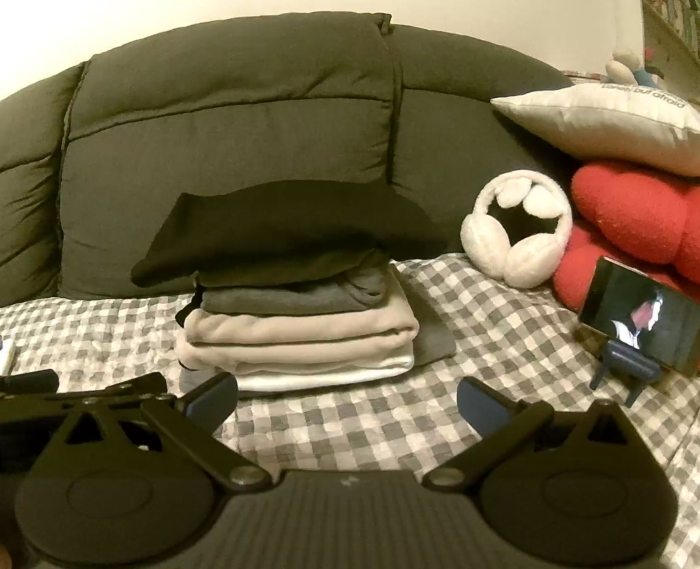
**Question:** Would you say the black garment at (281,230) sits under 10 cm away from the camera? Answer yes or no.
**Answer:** No

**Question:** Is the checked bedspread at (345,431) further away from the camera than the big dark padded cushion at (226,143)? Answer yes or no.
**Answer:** No

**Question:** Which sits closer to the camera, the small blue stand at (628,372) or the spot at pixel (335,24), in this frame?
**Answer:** The small blue stand at (628,372)

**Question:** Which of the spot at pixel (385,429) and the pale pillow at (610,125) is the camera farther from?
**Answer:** The pale pillow at (610,125)

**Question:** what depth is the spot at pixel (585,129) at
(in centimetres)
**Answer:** About 38 cm

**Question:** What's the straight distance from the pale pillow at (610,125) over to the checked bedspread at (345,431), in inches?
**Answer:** About 20 in

